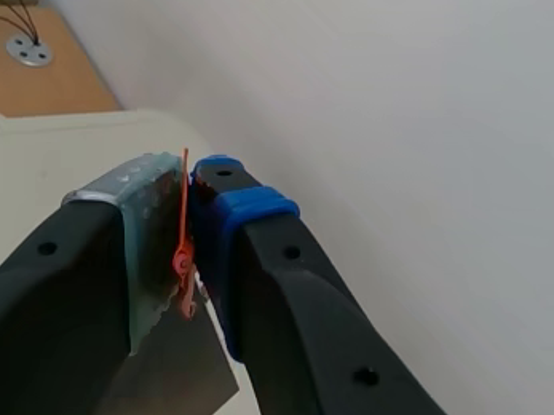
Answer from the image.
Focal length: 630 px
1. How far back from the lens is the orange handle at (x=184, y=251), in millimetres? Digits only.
122
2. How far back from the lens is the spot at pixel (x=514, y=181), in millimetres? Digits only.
610
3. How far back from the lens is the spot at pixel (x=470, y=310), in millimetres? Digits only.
666
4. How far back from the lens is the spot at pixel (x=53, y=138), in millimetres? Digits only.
567
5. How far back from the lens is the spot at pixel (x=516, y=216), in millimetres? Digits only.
616
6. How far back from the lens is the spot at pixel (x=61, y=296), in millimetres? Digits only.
83
